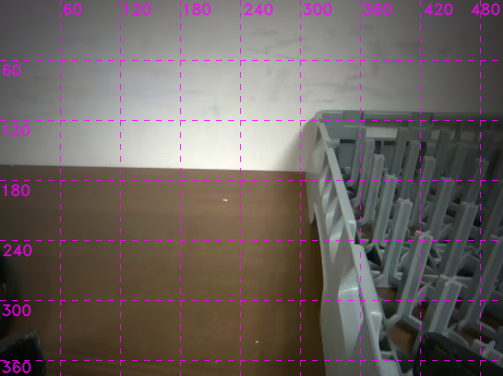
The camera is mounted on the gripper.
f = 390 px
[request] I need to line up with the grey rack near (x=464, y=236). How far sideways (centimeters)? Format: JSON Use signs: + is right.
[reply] {"right_cm": 21.3}
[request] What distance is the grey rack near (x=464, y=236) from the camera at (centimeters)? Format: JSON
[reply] {"answer_cm": 33.9}
